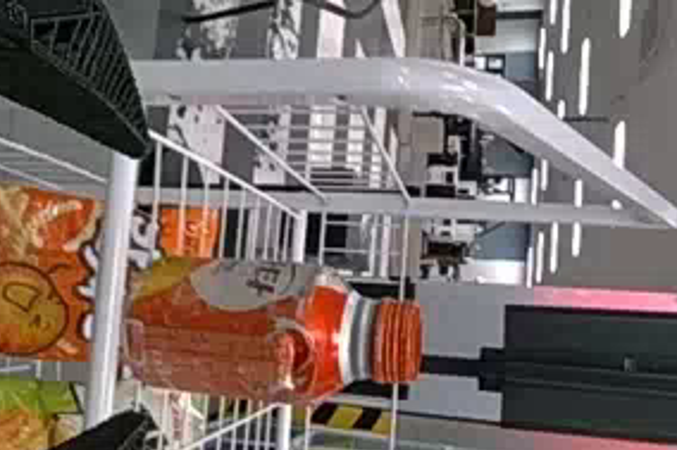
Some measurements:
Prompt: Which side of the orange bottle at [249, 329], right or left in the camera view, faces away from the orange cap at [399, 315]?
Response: left

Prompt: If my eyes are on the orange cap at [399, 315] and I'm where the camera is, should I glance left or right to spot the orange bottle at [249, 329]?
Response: left

